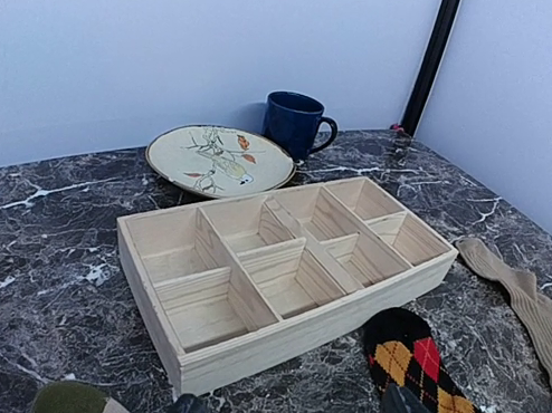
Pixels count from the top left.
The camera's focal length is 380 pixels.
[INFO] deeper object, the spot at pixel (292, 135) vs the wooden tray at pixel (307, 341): The spot at pixel (292, 135)
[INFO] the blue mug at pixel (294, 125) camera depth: 56.3 centimetres
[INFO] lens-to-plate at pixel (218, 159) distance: 53.7 centimetres
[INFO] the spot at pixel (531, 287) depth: 41.6 centimetres
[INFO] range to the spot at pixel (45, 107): 45.8 centimetres
